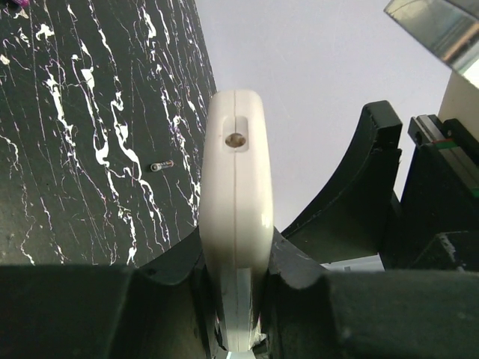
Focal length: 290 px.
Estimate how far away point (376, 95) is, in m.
0.664
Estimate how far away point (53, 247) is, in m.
0.211
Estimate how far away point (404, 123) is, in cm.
66.5
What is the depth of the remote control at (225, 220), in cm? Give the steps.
Real span ≈ 1.6 cm
Opposite edges: (199, 220), (273, 220)
Span in pixels = 273 − 199 = 74 px
Distance from the camera = focal length × real span ÷ span in pixels = 290 × 1.6 ÷ 74 = 6.3 cm
